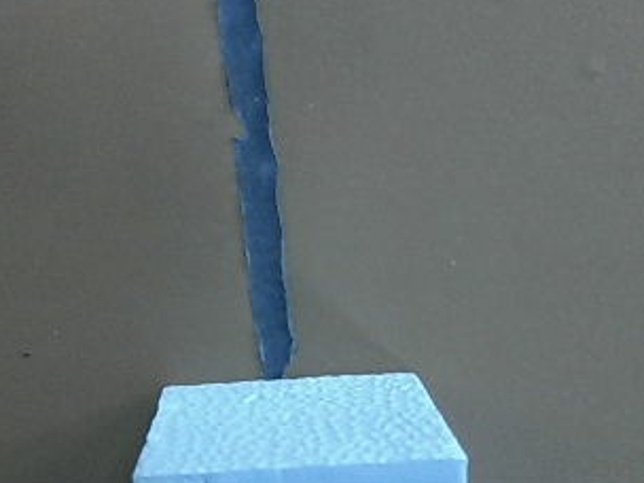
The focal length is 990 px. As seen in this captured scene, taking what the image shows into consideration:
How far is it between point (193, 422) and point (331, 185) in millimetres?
64

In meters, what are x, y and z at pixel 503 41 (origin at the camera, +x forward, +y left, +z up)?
(0.229, -0.041, 0.046)

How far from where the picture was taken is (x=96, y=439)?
230mm

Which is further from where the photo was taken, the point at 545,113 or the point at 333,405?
the point at 545,113

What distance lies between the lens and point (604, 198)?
0.23 meters

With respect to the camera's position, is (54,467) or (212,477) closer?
(212,477)

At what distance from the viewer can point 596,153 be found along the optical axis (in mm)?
233

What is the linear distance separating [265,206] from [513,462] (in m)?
0.09

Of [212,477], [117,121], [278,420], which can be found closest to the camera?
[212,477]

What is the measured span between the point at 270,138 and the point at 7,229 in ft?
0.21

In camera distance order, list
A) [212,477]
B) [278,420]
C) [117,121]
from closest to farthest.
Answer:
[212,477], [278,420], [117,121]

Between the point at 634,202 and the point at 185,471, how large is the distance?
125 millimetres

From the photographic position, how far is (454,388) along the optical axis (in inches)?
9.29

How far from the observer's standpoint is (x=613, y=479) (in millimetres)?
241

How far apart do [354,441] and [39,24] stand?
11.7 cm

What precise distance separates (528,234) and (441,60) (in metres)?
0.04

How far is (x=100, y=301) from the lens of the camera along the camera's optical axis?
22.7 centimetres

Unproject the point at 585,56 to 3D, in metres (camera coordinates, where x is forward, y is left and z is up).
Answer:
(0.231, -0.060, 0.043)

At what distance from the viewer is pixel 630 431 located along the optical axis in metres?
0.24

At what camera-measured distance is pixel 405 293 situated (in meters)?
0.23

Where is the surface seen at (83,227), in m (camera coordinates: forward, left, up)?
(0.225, 0.055, 0.003)

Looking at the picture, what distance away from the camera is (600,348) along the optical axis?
23.8 centimetres
